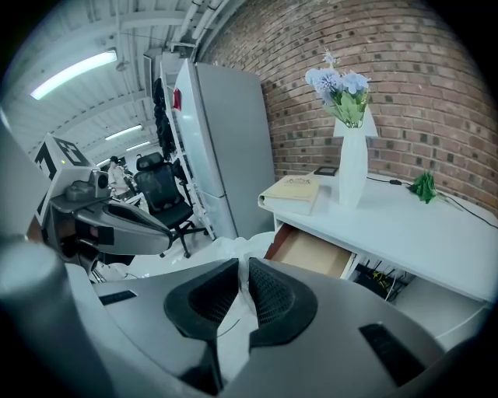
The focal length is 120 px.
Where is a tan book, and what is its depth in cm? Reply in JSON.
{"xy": [292, 193], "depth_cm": 33.0}
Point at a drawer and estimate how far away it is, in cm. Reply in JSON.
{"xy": [294, 246], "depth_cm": 48.4}
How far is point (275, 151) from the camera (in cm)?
96.1
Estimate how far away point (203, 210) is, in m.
1.212
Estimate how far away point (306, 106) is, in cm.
61.2
